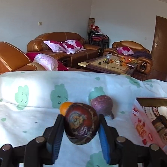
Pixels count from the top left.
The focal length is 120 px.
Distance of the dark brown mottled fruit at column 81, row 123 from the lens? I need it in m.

around 0.097 meters

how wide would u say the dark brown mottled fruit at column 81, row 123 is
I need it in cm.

around 3.2 centimeters

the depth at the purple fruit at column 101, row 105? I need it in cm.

around 23.2 centimeters

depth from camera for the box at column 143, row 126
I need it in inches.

around 7.7 inches

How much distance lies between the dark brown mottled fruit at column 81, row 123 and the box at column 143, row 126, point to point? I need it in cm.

around 16.5 centimeters

